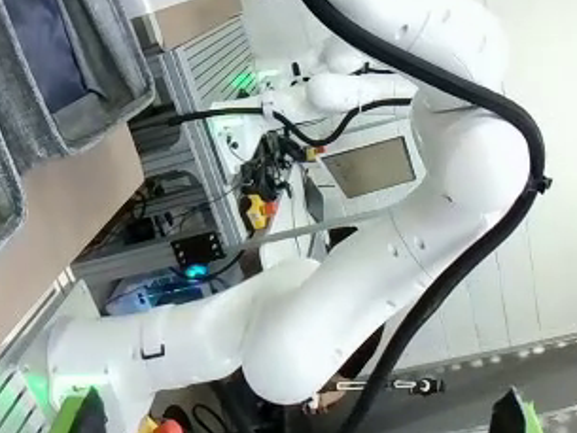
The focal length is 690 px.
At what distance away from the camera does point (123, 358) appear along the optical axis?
871 millimetres

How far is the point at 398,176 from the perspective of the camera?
281.2cm

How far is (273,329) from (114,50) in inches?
16.31

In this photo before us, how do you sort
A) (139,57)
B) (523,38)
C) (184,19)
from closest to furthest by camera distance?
(139,57), (184,19), (523,38)

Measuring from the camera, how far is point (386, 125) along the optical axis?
272.2 centimetres

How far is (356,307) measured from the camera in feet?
2.51

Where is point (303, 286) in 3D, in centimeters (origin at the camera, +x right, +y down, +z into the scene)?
(1.8, 8.2, 80.5)

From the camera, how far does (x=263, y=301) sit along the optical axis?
0.86 m

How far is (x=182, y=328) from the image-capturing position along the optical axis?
2.863ft

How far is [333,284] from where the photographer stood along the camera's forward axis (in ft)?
2.54

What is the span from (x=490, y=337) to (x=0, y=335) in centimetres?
374.9

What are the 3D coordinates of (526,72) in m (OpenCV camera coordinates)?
(1.229, -0.745, 3.351)

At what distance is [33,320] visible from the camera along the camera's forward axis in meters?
0.90

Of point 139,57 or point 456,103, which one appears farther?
point 139,57

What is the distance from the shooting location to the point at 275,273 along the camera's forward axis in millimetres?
893

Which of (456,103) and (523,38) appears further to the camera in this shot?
(523,38)

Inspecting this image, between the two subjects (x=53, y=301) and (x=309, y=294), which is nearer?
(x=309, y=294)

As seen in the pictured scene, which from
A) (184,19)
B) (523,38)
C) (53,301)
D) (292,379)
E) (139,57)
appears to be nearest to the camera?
(292,379)

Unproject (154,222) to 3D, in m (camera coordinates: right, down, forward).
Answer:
(-0.504, 0.020, 2.550)

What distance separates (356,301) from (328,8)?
324 millimetres

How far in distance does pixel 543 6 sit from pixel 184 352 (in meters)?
3.02

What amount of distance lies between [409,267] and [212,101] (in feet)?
4.81

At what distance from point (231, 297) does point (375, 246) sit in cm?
22.9
